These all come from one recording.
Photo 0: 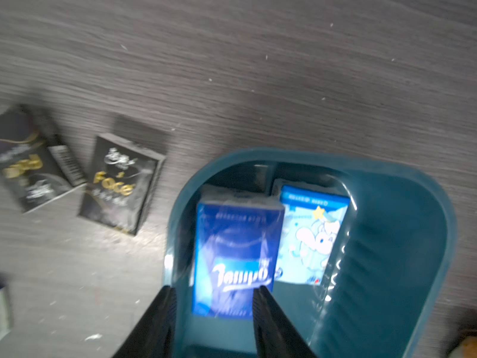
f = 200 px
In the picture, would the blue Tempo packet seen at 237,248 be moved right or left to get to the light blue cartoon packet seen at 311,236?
Right.

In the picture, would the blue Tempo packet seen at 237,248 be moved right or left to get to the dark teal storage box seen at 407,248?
Right.

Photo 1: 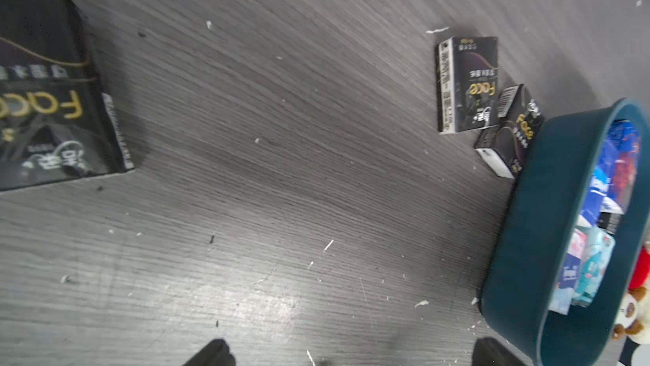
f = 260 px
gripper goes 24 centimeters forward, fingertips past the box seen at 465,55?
Yes.

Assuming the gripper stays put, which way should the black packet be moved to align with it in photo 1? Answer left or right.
Right.

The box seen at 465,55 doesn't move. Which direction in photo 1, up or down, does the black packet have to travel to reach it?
Up.

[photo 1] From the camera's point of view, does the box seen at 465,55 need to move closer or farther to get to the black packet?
Closer.

